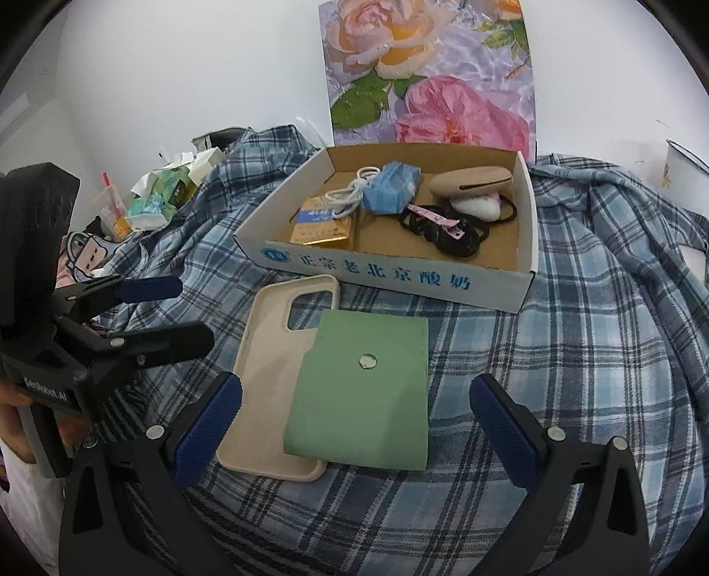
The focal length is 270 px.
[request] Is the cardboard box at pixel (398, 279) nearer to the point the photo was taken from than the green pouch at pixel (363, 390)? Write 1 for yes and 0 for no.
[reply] 0
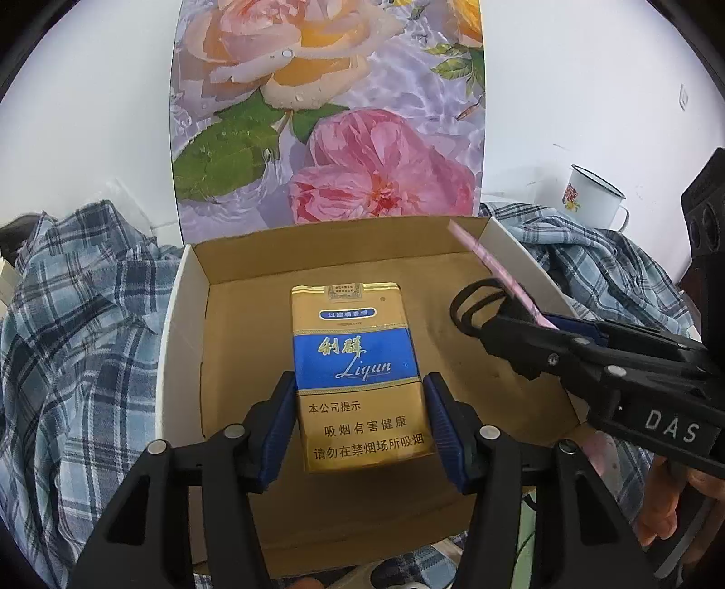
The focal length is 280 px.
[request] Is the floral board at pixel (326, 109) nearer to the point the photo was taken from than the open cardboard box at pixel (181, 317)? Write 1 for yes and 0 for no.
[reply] 0
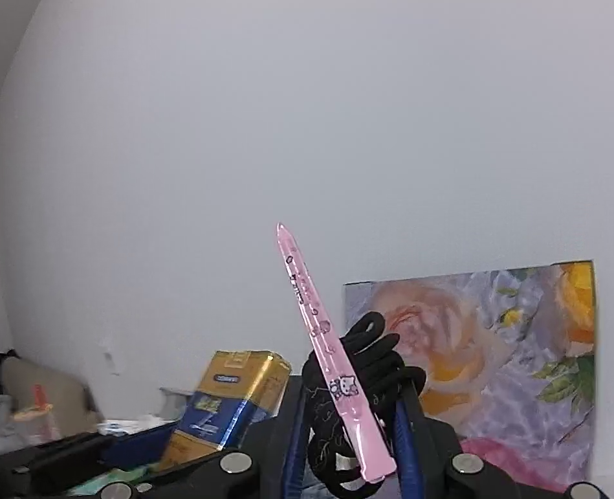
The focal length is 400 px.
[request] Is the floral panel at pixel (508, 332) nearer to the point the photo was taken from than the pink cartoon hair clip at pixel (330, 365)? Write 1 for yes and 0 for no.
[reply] 0
